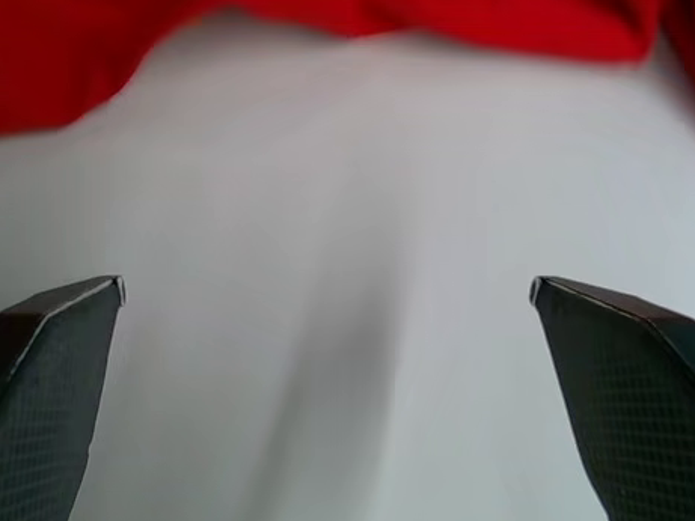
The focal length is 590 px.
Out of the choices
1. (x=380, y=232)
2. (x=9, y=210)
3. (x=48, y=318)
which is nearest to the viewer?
(x=48, y=318)

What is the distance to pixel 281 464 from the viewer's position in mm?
116

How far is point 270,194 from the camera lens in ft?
0.438

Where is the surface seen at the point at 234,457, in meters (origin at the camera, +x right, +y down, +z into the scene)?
(-0.021, 0.037, 0.112)

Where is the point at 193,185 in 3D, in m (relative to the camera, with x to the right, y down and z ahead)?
(-0.033, -0.016, 0.126)

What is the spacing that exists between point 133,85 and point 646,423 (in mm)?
113

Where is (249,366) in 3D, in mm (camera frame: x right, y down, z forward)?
(-20, 21, 119)

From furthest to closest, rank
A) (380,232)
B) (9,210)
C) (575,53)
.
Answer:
(575,53) > (380,232) > (9,210)

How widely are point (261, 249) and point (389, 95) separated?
2.21 inches

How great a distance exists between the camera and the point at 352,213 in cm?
14.1

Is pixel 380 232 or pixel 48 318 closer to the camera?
pixel 48 318

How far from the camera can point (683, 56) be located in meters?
0.209

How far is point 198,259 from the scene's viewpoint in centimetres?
12.1

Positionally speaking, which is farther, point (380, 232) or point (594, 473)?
point (380, 232)

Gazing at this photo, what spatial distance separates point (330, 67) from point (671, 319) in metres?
0.102

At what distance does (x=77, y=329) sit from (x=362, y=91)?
0.099m

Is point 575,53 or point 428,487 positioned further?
point 575,53

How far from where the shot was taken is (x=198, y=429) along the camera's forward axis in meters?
0.110

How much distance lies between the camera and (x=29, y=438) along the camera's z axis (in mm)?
64

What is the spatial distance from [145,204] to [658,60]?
6.93 inches

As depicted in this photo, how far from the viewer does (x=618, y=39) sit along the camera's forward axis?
19.1 centimetres

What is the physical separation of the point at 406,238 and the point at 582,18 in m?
0.099

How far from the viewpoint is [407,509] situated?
0.122m
